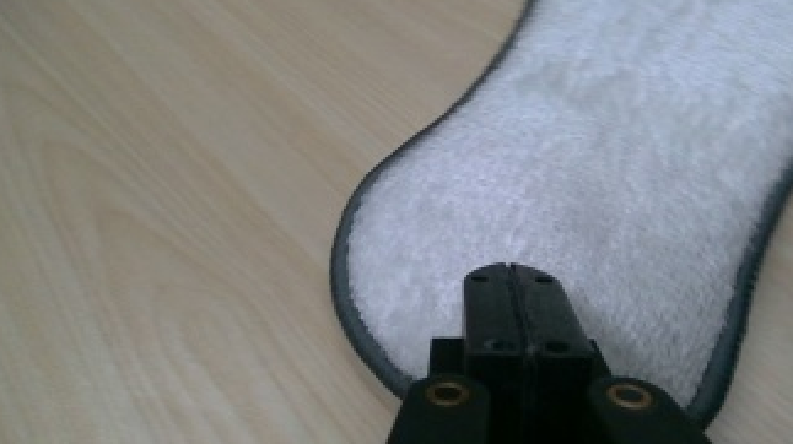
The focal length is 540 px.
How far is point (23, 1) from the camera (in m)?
0.219
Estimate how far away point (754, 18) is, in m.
0.165
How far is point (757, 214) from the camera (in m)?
0.137
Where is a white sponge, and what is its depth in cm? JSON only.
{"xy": [673, 87], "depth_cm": 15.8}
